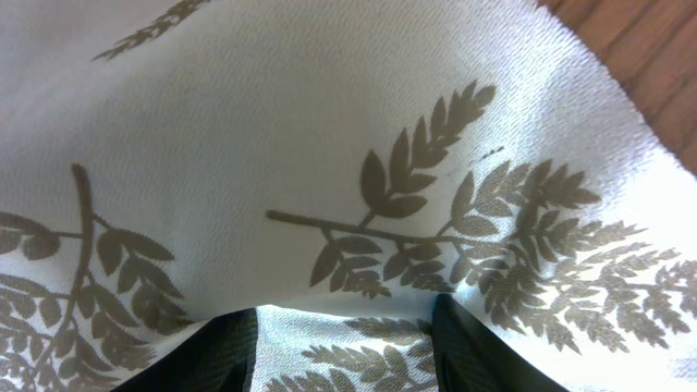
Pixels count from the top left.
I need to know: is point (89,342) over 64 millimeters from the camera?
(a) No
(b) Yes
(b) Yes
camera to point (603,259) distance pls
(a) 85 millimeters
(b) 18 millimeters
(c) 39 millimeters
(a) 85 millimeters
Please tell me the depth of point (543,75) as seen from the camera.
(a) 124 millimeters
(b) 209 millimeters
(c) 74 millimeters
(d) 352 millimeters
(c) 74 millimeters
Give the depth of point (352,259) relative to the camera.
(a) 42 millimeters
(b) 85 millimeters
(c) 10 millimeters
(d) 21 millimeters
(b) 85 millimeters
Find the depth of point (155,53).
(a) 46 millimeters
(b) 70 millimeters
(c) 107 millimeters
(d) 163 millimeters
(b) 70 millimeters
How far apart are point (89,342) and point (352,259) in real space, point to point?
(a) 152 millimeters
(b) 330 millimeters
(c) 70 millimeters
(c) 70 millimeters
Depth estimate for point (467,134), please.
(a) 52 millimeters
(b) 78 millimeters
(b) 78 millimeters
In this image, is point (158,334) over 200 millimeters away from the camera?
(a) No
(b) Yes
(a) No
